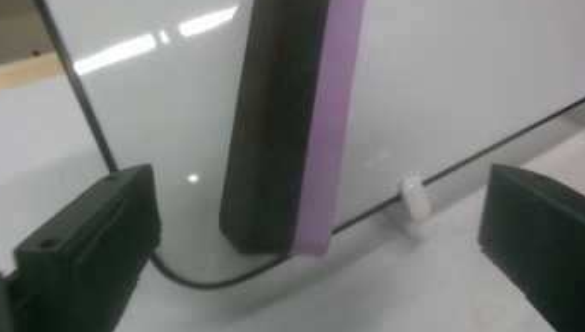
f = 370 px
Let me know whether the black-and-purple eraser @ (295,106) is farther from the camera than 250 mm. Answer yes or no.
No.
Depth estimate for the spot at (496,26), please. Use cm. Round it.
21 cm.
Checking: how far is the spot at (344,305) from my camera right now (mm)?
180 mm.
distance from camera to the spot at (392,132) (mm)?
186 mm.
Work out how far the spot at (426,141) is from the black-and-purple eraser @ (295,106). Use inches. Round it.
4 in.
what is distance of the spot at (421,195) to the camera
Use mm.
189 mm.
